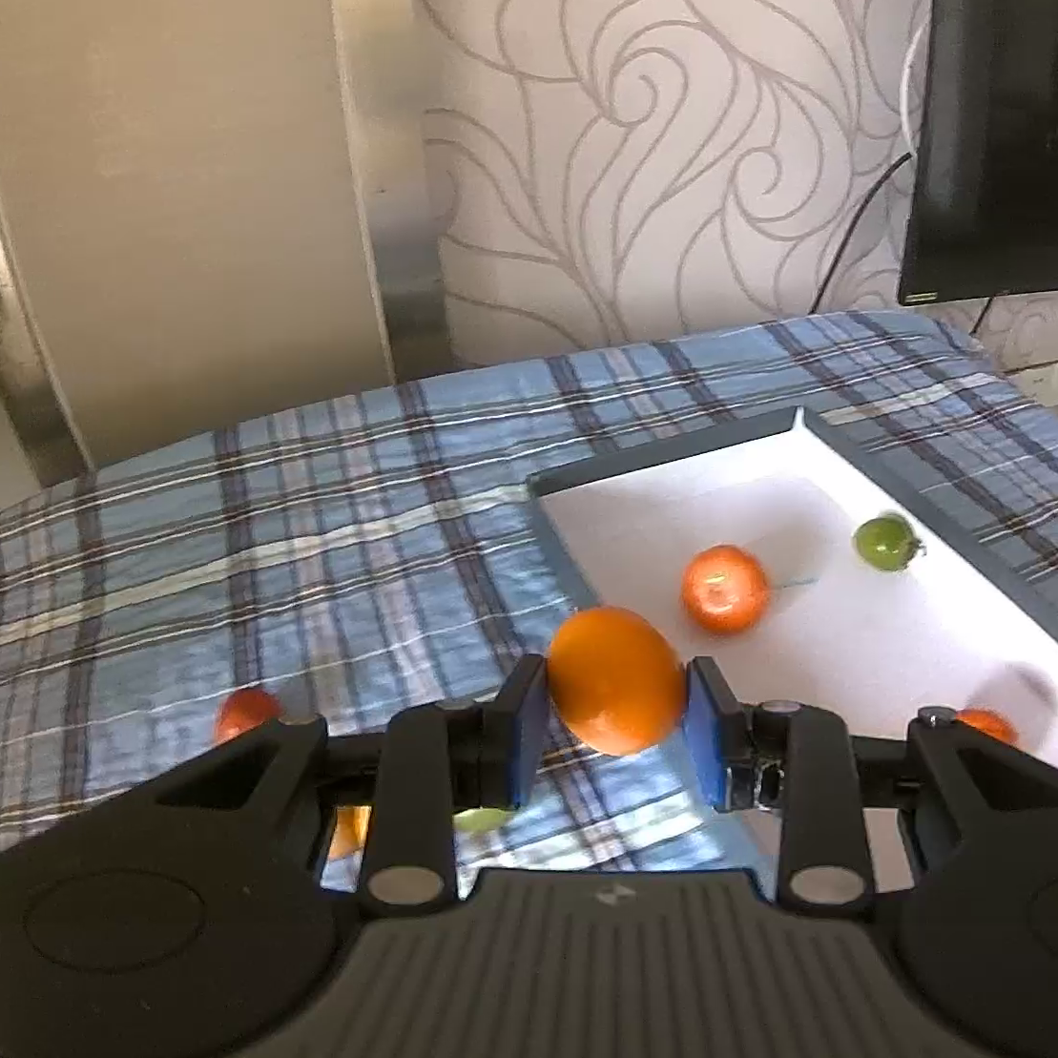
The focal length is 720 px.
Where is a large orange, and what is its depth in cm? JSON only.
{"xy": [611, 673], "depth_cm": 13.7}
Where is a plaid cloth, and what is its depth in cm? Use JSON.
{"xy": [346, 556], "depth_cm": 37.3}
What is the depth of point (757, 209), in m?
0.65
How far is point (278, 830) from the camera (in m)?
0.07
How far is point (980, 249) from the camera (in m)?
0.67
